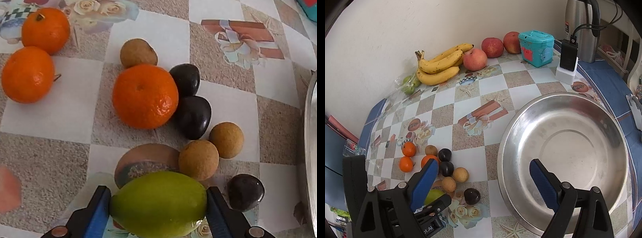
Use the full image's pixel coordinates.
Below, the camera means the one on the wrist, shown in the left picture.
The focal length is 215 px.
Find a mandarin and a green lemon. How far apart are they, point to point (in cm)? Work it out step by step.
Mandarin: at (145, 96), depth ≈ 11.8 cm
Green lemon: at (158, 204), depth ≈ 10.3 cm
Difference across the image ≈ 5.6 cm
Depth difference = 11.8 − 10.3 = 1.5 cm
Straight-line distance = √(difference across the image² + depth difference²) = √(5.6² + 1.5²) = 5.8 cm
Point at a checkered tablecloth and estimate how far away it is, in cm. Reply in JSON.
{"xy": [165, 28], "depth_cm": 17.1}
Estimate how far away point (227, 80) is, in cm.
17.5
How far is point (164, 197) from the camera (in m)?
0.104
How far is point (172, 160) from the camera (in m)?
0.147
